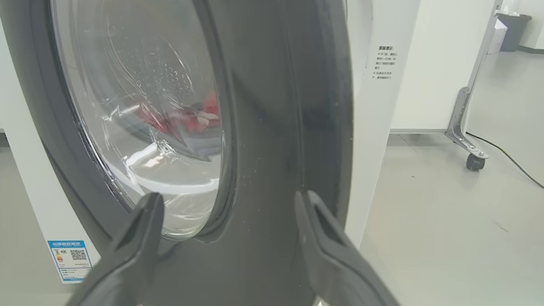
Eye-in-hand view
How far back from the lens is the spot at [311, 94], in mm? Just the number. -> 122
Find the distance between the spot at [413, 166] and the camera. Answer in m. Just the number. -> 1.140
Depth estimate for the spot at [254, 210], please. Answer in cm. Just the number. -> 15.6
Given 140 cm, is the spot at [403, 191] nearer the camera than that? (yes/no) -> yes
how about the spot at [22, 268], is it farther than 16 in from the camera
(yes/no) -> yes
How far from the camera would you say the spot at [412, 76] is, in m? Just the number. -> 1.123
